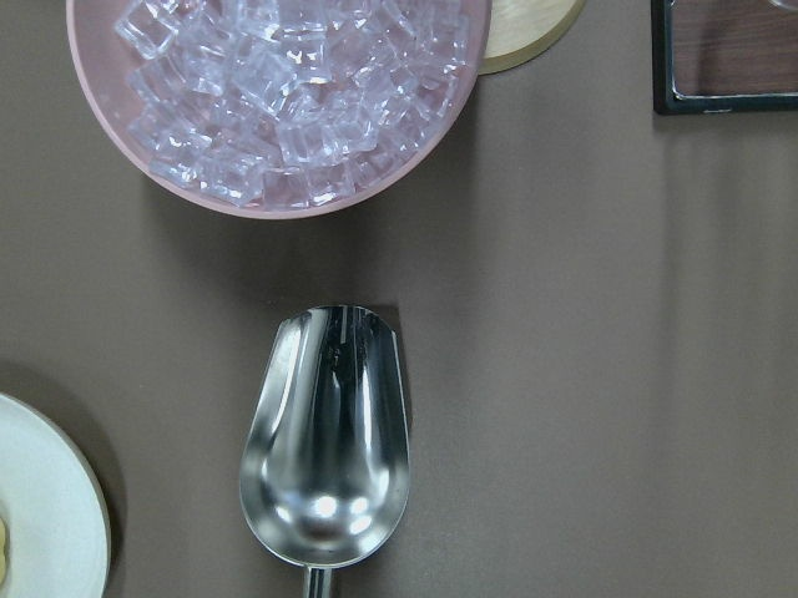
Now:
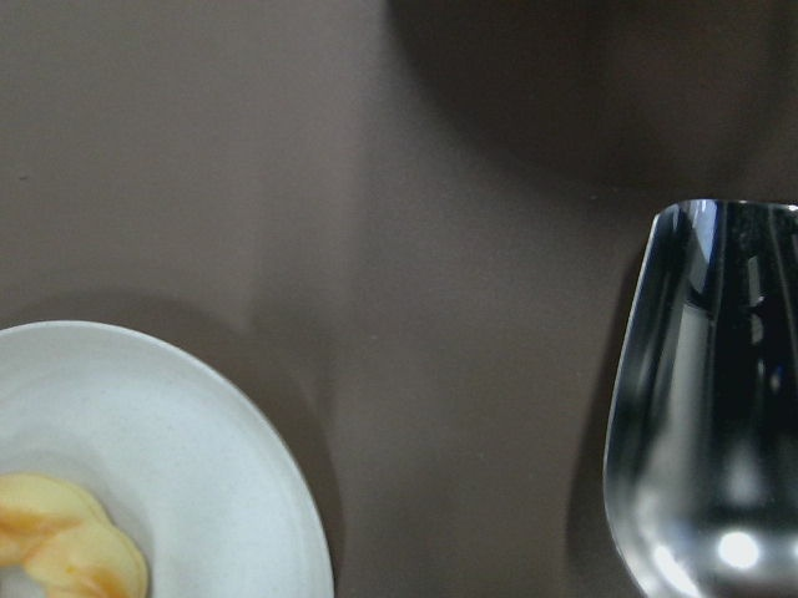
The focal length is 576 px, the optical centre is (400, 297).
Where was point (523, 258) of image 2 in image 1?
[229, 337]
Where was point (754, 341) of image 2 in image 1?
[336, 386]
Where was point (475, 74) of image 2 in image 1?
[200, 223]
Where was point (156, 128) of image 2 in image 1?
[3, 252]
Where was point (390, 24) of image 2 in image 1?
[148, 191]
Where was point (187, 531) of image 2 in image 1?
[30, 505]
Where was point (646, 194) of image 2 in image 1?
[299, 299]
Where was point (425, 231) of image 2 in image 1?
[172, 319]
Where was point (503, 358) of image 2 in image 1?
[219, 397]
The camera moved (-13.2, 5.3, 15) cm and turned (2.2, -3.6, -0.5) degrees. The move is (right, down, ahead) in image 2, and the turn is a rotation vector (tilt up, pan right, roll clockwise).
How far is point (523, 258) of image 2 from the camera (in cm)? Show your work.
Match in image 1: (229, 337)
Lens distortion: small
With the camera's turn undone = (229, 337) rotated by (-2.2, 3.6, 0.5) degrees = (267, 357)
Disparity in x = 267 − 523 = -256 px
Pixels from centre = 267 − 400 = -133 px
Depth = (focal length × move right − pixels from centre × move ahead) ÷ disparity = (576 × (-13.2) − (-133) × 15) ÷ (-256) = (-7603.2 − (-1995)) ÷ (-256) = -5608.2 ÷ (-256) = 21.9 cm
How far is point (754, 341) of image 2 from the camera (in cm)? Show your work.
Match in image 1: (336, 386)
Lens distortion: small
With the camera's turn undone = (336, 386) rotated by (-2.2, 3.6, 0.5) degrees = (371, 408)
Disparity in x = 371 − 754 = -383 px
Pixels from centre = 371 − 400 = -29 px
Depth = (focal length × move right − pixels from centre × move ahead) ÷ disparity = (576 × (-13.2) − (-29) × 15) ÷ (-383) = (-7603.2 − (-435)) ÷ (-383) = -7168.2 ÷ (-383) = 18.7 cm
